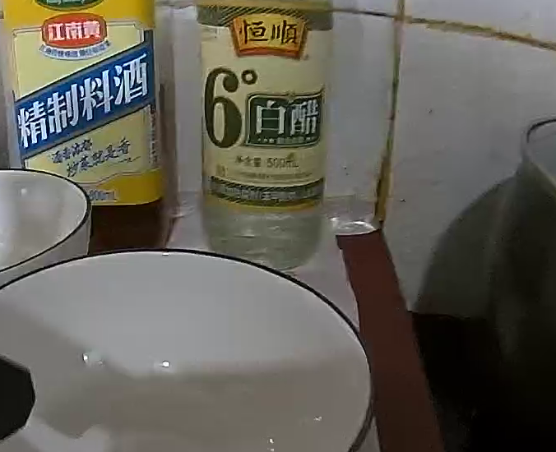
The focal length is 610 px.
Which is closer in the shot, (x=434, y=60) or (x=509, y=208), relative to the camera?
(x=509, y=208)

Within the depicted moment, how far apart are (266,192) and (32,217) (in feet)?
0.37

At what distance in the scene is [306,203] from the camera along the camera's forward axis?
311 millimetres

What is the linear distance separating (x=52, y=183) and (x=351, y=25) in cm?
18.2

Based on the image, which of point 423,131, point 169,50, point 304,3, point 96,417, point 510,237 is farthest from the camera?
point 423,131

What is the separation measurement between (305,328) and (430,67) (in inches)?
8.70

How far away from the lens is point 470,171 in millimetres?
360

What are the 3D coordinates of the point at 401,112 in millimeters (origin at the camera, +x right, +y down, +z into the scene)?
(73, -67, 348)

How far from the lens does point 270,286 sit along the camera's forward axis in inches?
7.07

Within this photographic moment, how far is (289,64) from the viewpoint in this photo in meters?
0.28

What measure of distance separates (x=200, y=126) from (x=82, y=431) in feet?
0.66

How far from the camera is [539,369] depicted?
0.609ft

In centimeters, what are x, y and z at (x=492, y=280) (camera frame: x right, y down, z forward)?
(9.0, 1.9, 24.5)

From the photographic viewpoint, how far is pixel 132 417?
0.18m

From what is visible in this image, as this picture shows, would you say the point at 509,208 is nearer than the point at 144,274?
No

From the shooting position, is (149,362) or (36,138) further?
(36,138)

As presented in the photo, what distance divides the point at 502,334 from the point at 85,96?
0.694ft

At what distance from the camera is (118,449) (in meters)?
0.17

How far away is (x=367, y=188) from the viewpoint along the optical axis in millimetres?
367

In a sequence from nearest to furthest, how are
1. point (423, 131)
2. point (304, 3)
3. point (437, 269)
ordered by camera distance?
point (304, 3), point (423, 131), point (437, 269)

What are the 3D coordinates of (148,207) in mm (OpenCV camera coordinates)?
(-66, -10, 313)

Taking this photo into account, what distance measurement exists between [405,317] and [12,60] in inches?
8.89

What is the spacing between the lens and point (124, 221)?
311 millimetres
